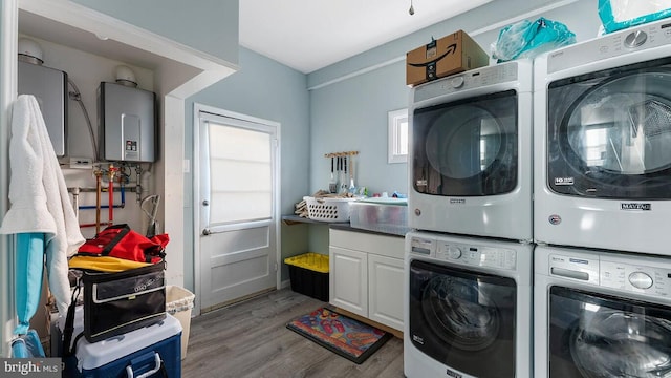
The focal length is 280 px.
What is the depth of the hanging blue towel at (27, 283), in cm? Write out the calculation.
Endpoints: (27, 233), (26, 333)
True size ≈ 33.3 cm
Size in the image = sqrt((27 - 26)^2 + (333 - 233)^2) = 100 px
Distance from the camera = focal length * true size / size in the image = 280 * 33.3 / 100 = 93.2 cm
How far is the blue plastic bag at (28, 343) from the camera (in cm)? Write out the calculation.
Endpoints: (11, 347), (43, 347)
True size ≈ 14.2 cm
Size in the image = 43 - 11 = 32 px
Distance from the camera = focal length * true size / size in the image = 280 * 14.2 / 32 = 124.2 cm
